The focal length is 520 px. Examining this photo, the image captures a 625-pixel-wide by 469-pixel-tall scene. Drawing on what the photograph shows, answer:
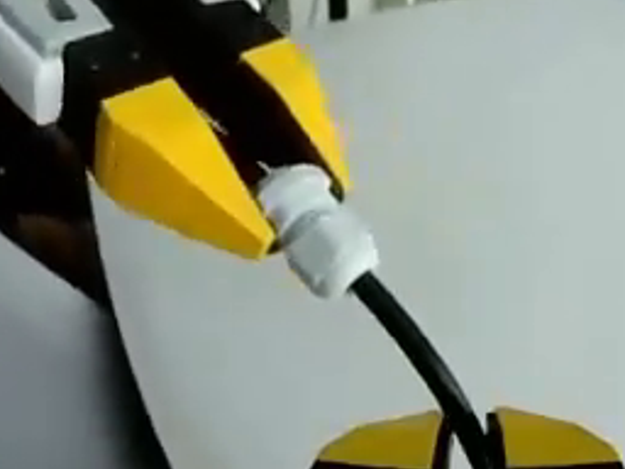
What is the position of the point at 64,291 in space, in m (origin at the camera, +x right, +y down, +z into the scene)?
(-0.187, 0.047, 0.354)

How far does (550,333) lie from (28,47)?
1.040 feet

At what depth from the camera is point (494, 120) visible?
0.469m

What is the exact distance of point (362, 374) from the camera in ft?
1.000

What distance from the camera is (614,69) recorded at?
1.758 ft

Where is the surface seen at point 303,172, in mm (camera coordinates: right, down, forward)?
(-2, -14, 122)

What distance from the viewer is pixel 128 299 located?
1.174 ft

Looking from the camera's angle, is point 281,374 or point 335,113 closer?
point 281,374

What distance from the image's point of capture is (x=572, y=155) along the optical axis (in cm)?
42.7

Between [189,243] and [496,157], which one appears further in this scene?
[496,157]

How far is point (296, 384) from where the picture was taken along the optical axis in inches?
12.00

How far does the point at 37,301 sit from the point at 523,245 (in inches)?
13.92

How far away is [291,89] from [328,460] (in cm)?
9.2

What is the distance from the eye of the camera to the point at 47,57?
107 mm

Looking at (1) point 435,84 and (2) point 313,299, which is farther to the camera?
(1) point 435,84

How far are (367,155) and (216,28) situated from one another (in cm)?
32.0

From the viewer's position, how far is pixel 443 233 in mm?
376

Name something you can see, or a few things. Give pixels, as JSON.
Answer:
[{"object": "white cable gland", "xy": [318, 233]}]
